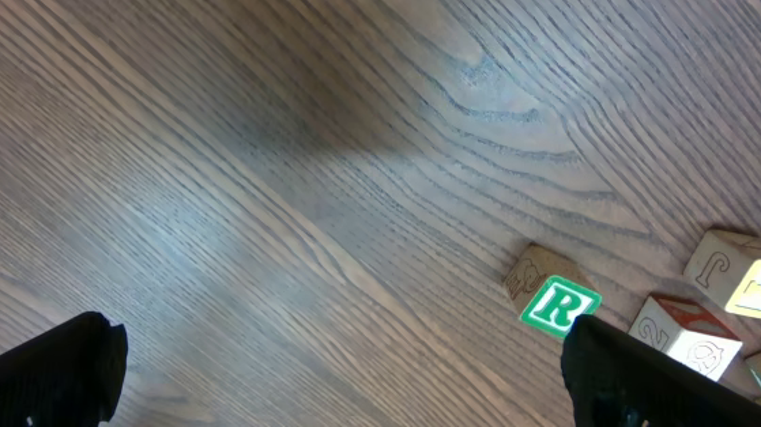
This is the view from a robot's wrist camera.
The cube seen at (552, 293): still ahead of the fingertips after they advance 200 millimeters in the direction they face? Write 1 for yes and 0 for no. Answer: 0
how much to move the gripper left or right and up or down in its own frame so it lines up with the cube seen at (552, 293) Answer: 109 millimeters right, 70 millimeters down
